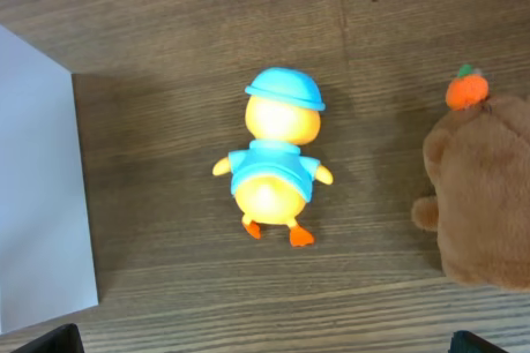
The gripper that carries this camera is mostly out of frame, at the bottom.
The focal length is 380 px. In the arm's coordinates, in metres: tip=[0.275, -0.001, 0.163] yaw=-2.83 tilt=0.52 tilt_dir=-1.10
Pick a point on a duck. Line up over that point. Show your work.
Duck: at (276, 173)
Spot straight below the gripper: (295, 276)
Error right in the image ≈ -0.010 m
Error up in the image ≈ 0.067 m
Image right, in the arm's axes = (cos(yaw), sin(yaw)) = (cos(-2.83), sin(-2.83)) = (-0.952, -0.307)
Image up, in the arm's axes = (-sin(yaw), cos(yaw)) = (0.307, -0.952)
Move = error right × image right + error up × image up = -0.010 × (-0.952, -0.307) + 0.067 × (0.307, -0.952) = (0.030, -0.061) m
Goal = tip + move = (0.275, -0.001) + (0.030, -0.061) = (0.305, -0.062) m
Length of the move = √(0.030² + (-0.061)²) = 0.068 m
Lined up already (within 0.02 m)? 0.068 ≥ 0.02, so no
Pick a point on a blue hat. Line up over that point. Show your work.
Blue hat: at (283, 85)
Spot straight below the gripper: (295, 276)
Error right in the image ≈ -0.005 m
Error up in the image ≈ 0.124 m
Image right, in the arm's axes = (cos(yaw), sin(yaw)) = (cos(-2.83), sin(-2.83)) = (-0.952, -0.307)
Image up, in the arm's axes = (-sin(yaw), cos(yaw)) = (0.307, -0.952)
Move = error right × image right + error up × image up = -0.005 × (-0.952, -0.307) + 0.124 × (0.307, -0.952) = (0.043, -0.117) m
Goal = tip + move = (0.275, -0.001) + (0.043, -0.117) = (0.318, -0.118) m
Length of the move = √(0.043² + (-0.117)²) = 0.125 m
Lined up already (within 0.02 m)? 0.125 ≥ 0.02, so no
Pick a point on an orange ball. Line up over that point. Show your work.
Orange ball: at (468, 87)
Spot straight below the gripper: (295, 276)
Error right in the image ≈ 0.104 m
Error up in the image ≈ 0.117 m
Image right, in the arm's axes = (cos(yaw), sin(yaw)) = (cos(-2.83), sin(-2.83)) = (-0.952, -0.307)
Image up, in the arm's axes = (-sin(yaw), cos(yaw)) = (0.307, -0.952)
Move = error right × image right + error up × image up = 0.104 × (-0.952, -0.307) + 0.117 × (0.307, -0.952) = (-0.063, -0.143) m
Goal = tip + move = (0.275, -0.001) + (-0.063, -0.143) = (0.212, -0.144) m
Length of the move = √((-0.063)² + (-0.143)²) = 0.156 m
Lined up already (within 0.02 m)? 0.156 ≥ 0.02, so no
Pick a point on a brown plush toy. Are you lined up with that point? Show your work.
Brown plush toy: at (522, 212)
Spot straight below the gripper: (295, 276)
Error right in the image ≈ 0.113 m
Error up in the image ≈ 0.040 m
Image right, in the arm's axes = (cos(yaw), sin(yaw)) = (cos(-2.83), sin(-2.83)) = (-0.952, -0.307)
Image up, in the arm's axes = (-sin(yaw), cos(yaw)) = (0.307, -0.952)
Move = error right × image right + error up × image up = 0.113 × (-0.952, -0.307) + 0.040 × (0.307, -0.952) = (-0.095, -0.073) m
Goal = tip + move = (0.275, -0.001) + (-0.095, -0.073) = (0.180, -0.074) m
Length of the move = √((-0.095)² + (-0.073)²) = 0.120 m
Lined up (within 0.02 m)? 0.120 ≥ 0.02, so no
